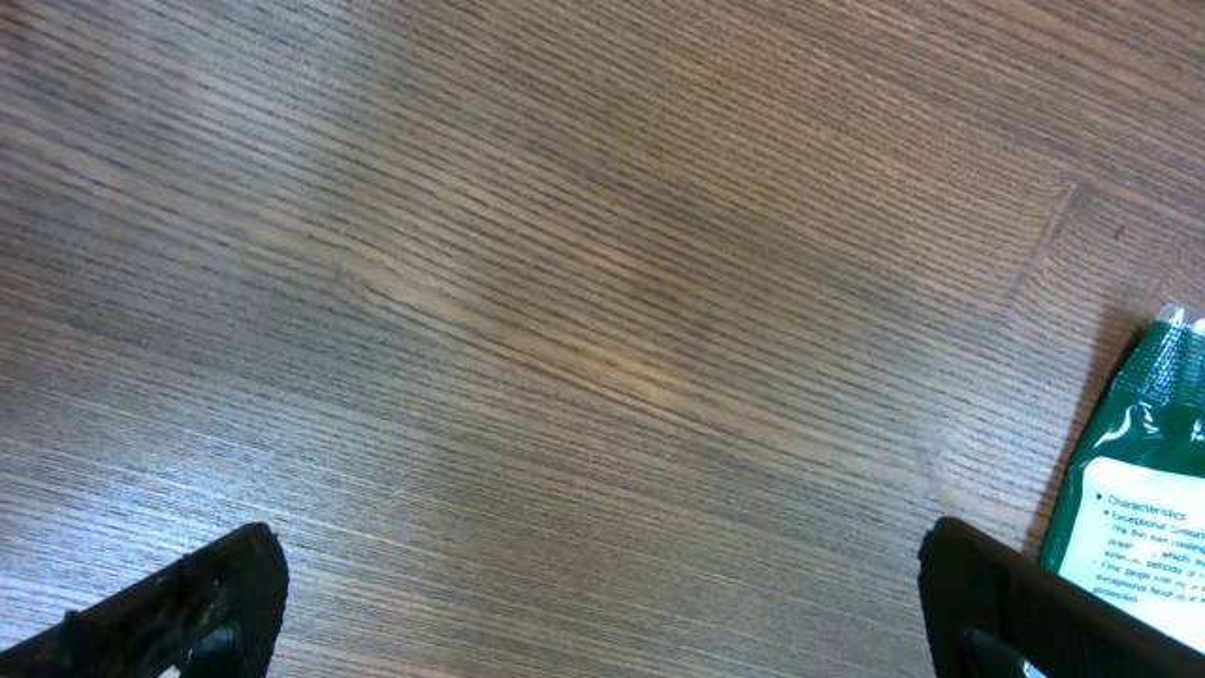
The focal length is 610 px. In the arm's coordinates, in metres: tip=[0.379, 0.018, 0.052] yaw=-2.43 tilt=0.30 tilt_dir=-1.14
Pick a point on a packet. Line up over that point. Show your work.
Packet: at (1123, 547)
Where the gripper would land: (580, 429)
Offset right in the image ≈ 0.164 m
Offset up in the image ≈ -0.041 m
Image right, in the arm's axes = (cos(yaw), sin(yaw)) = (cos(-2.43), sin(-2.43)) = (-0.757, -0.653)
Image up, in the arm's axes = (-sin(yaw), cos(yaw)) = (0.653, -0.757)
Move = offset right × image right + offset up × image up = 0.164 × (-0.757, -0.653) + (-0.041) × (0.653, -0.757) = (-0.151, -0.076) m
Target = tip + move = (0.379, 0.018) + (-0.151, -0.076) = (0.228, -0.058) m
Distance to move = √((-0.151)² + (-0.076)²) = 0.169 m
Lined up before moving (within 0.02 m)? 0.169 ≥ 0.02, so no
